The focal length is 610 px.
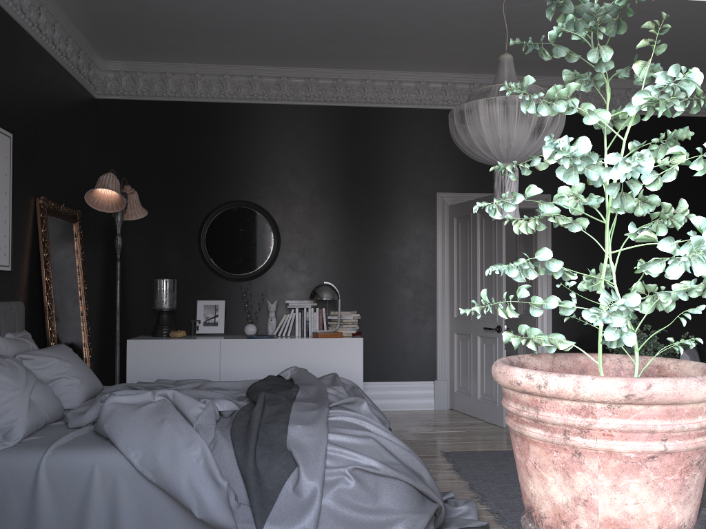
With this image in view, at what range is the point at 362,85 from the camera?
7051 millimetres

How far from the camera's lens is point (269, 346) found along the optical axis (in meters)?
6.30

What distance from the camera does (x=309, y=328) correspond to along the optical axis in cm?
667

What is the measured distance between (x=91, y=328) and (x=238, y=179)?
2.30 meters

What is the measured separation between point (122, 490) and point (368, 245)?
4.49 metres

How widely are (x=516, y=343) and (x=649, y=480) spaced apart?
356 millimetres

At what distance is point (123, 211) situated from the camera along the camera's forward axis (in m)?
5.70

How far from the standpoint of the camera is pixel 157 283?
21.5 ft

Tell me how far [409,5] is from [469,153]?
2021mm

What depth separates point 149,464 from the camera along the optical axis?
3.02m

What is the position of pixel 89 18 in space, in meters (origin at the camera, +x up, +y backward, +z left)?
(2.40, -5.67, 2.44)

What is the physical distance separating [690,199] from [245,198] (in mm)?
5386

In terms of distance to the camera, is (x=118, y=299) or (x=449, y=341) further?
(x=449, y=341)

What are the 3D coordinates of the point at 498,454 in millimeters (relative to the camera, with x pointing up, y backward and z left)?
(-1492, -5130, -1218)

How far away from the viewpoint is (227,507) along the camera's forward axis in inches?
112

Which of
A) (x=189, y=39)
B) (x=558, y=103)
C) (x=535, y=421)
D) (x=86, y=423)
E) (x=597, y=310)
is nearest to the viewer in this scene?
(x=597, y=310)

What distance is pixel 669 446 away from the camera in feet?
2.89

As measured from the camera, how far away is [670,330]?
7.42 metres

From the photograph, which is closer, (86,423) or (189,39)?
(86,423)

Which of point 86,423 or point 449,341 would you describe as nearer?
point 86,423

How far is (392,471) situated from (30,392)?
2.02 metres

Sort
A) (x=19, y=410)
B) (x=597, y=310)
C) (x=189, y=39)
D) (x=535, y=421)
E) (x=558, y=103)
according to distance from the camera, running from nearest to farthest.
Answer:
(x=597, y=310)
(x=535, y=421)
(x=558, y=103)
(x=19, y=410)
(x=189, y=39)

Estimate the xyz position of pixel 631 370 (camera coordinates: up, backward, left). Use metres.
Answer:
(-0.18, -1.16, -0.53)
